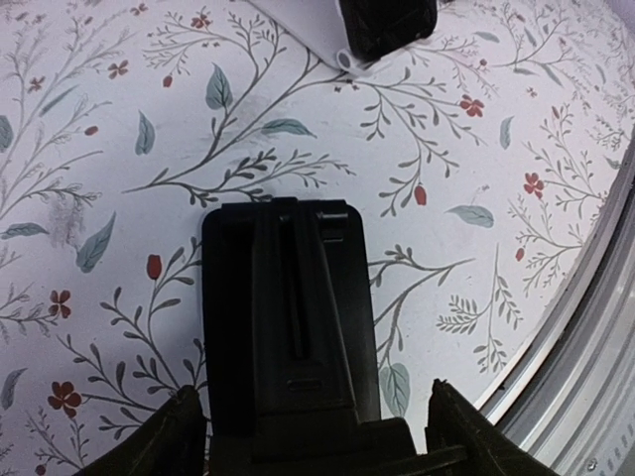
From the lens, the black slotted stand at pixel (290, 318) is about 9.8 centimetres away.
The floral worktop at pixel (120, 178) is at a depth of 14.6 centimetres.
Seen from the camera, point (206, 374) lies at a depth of 12.8 centimetres.
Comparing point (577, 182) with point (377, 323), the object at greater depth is point (577, 182).
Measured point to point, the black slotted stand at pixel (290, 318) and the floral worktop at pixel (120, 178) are 11.2 centimetres apart.
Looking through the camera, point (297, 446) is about 6.8 centimetres away.
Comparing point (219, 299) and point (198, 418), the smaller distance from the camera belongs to point (198, 418).
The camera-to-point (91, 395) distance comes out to 12.1 centimetres.
